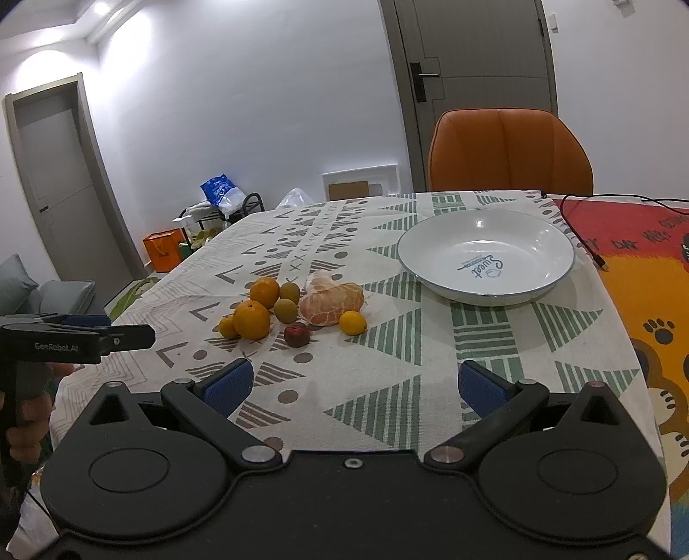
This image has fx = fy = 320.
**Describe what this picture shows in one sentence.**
A black gripper with open jaws faces a table covered with a patterned cloth, on which sit a group of fruit and a wide white dish, with an orange-brown chair and grey doors behind.

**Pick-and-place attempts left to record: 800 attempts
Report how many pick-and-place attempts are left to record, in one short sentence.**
There are 800 attempts left to record.

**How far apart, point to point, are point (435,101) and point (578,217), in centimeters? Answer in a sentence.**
They're about 136.1 centimetres apart.

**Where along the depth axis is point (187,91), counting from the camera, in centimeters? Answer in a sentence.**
It's roughly 168.9 centimetres from the lens.

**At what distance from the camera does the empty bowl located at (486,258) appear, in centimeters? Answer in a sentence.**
It's about 37.3 centimetres away.

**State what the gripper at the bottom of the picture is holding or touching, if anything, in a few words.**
Nothing; its jaws are open and empty.

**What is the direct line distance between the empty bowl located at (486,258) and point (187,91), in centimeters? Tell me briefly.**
Around 224.8 centimetres, point to point.

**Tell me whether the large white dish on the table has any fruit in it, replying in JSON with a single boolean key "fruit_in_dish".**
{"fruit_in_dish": false}

